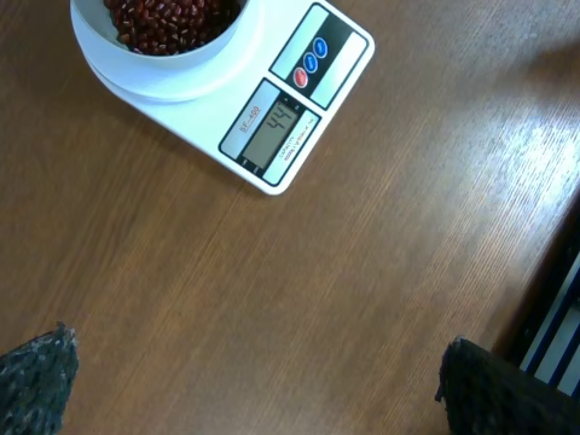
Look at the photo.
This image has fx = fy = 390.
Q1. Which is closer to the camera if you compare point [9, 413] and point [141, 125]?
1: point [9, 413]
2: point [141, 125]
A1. 1

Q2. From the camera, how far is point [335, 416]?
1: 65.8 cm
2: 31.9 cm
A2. 2

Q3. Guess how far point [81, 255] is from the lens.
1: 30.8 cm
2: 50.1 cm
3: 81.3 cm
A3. 1

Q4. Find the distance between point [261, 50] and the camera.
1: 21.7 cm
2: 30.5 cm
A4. 2

